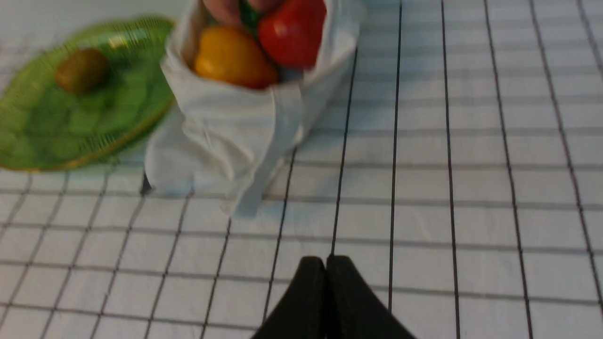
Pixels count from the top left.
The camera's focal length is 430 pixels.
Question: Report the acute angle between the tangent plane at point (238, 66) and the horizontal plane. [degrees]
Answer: 43 deg.

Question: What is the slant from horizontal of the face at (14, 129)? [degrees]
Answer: 37 deg.

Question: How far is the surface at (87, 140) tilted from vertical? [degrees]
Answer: 79 deg.

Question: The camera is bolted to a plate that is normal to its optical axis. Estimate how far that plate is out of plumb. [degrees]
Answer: 53 deg.

